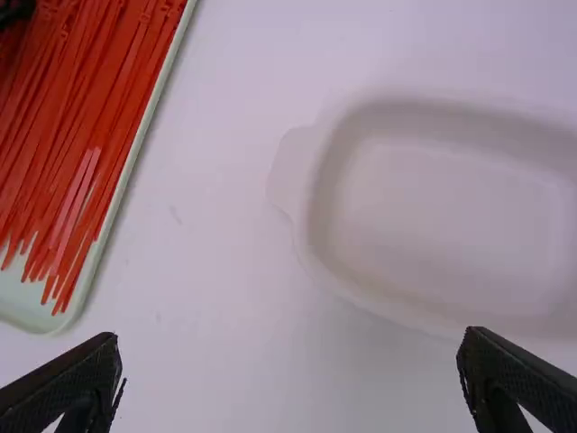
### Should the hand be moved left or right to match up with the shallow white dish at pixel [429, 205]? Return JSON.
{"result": "right"}

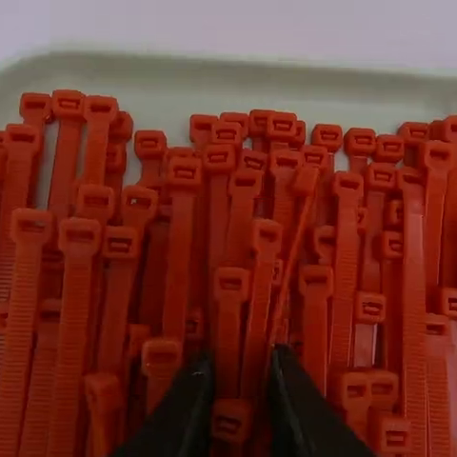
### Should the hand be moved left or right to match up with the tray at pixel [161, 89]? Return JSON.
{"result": "left"}

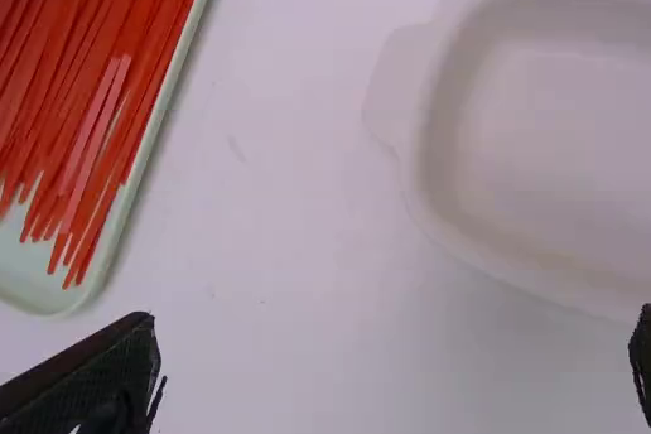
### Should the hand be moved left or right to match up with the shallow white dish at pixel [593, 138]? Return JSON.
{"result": "right"}

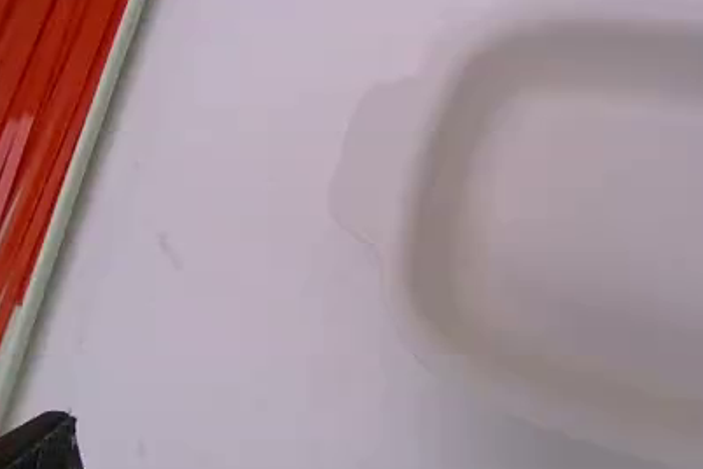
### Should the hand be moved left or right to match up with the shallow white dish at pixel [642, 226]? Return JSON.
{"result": "right"}

